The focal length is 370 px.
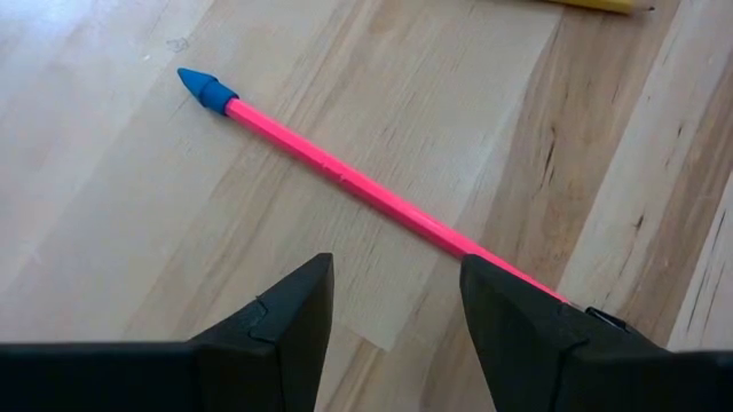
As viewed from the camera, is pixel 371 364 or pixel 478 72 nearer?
pixel 371 364

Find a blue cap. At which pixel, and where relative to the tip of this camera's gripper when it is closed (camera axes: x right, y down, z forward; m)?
[211, 92], offset (-0.070, -0.064, 0.031)

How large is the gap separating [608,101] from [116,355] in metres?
0.179

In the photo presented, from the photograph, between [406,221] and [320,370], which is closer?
[320,370]

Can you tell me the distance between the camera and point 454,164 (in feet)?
0.477

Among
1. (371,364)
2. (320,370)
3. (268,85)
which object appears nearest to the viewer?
(320,370)

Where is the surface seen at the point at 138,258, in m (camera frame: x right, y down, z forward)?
(-0.086, 0.018, 0.137)

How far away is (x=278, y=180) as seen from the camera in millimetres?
143

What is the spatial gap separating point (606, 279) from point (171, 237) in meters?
0.164

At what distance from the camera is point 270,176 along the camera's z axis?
14.3cm

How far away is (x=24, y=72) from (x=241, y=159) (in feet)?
0.324

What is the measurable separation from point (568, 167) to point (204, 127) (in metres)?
0.145

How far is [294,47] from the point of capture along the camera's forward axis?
15.5 cm

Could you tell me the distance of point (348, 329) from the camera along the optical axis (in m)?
0.133

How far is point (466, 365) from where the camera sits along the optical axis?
131 millimetres

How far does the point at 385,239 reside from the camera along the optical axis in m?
0.139

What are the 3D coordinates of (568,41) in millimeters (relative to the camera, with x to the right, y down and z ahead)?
(85, -72, 157)

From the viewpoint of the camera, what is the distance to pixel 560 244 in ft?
0.458
